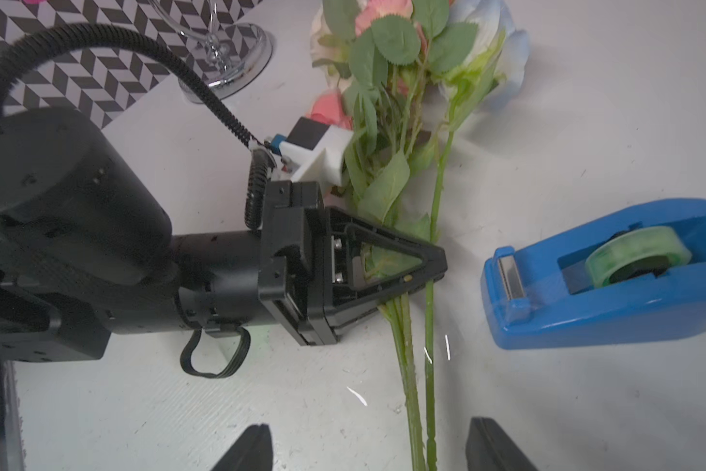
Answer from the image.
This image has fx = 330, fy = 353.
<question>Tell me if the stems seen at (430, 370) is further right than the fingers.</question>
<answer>Yes</answer>
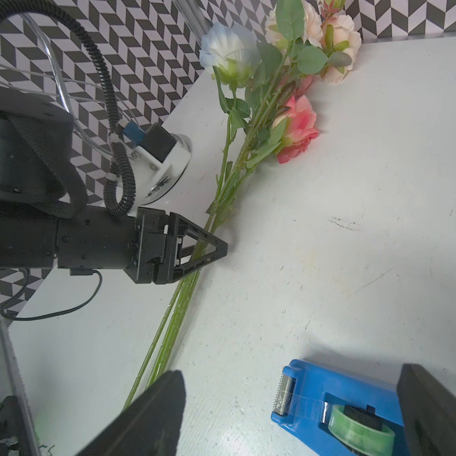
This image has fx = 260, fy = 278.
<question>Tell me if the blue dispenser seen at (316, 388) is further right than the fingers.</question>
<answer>Yes</answer>
